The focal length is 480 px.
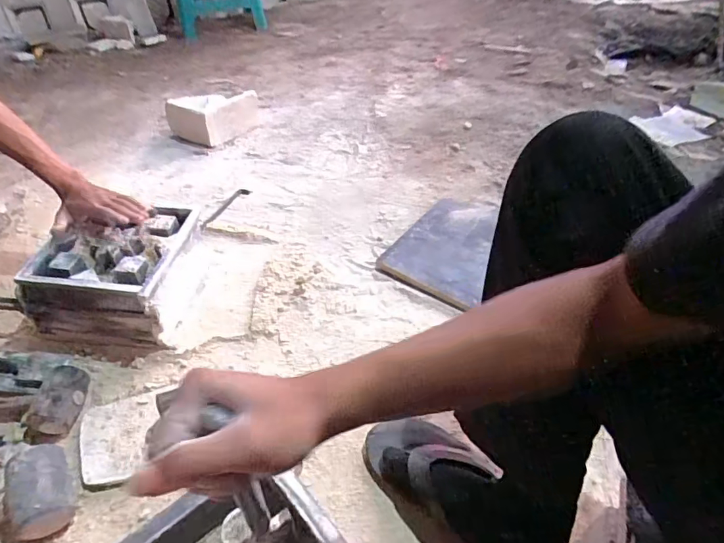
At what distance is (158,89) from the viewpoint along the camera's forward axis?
1.468 m

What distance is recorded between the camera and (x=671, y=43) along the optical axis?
6.025 feet

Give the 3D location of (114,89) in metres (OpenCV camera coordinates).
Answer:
(-0.794, -0.586, 1.494)

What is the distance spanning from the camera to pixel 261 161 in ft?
3.868

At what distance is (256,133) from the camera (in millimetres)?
1283

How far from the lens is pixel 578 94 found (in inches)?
60.29

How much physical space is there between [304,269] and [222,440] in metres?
0.669

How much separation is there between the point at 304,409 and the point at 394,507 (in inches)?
15.64

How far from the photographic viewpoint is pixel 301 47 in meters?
1.770

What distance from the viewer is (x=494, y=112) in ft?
4.653

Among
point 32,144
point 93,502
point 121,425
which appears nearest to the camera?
point 93,502

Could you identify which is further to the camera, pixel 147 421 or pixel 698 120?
pixel 698 120

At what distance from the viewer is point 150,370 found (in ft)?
2.397

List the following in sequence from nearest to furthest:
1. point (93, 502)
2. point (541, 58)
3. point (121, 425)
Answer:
point (93, 502)
point (121, 425)
point (541, 58)

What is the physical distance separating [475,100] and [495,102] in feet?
0.217

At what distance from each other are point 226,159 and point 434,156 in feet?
1.701

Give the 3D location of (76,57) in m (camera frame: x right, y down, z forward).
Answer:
(-0.978, -0.733, 1.586)

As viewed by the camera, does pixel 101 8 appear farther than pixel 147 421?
Yes

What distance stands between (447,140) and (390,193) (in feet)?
0.960

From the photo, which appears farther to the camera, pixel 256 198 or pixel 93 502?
pixel 256 198

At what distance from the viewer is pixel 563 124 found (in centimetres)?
46.0

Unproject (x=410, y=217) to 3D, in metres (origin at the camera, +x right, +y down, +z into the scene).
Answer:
(0.101, -0.116, 1.029)

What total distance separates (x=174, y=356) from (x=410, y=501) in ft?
1.361
